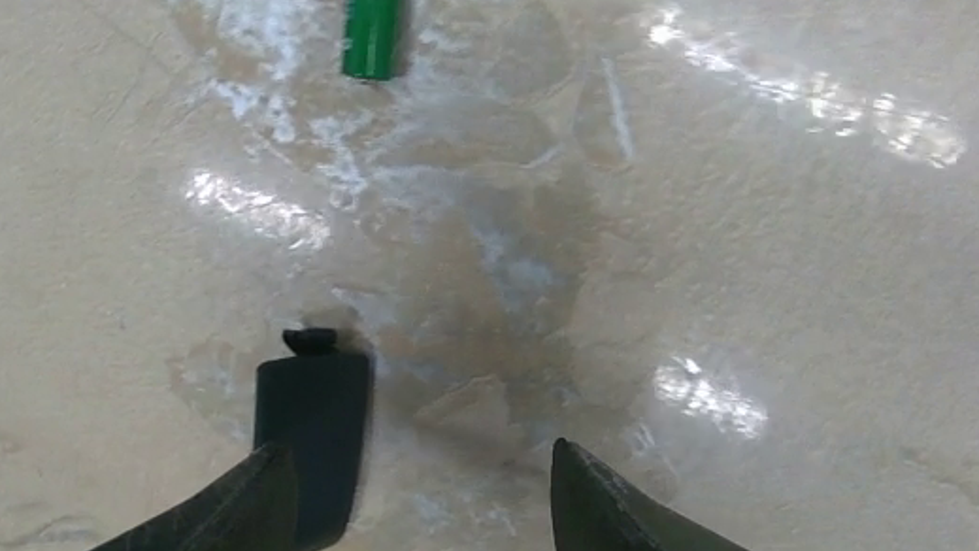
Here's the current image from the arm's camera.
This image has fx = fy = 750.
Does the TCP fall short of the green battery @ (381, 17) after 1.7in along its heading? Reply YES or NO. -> YES
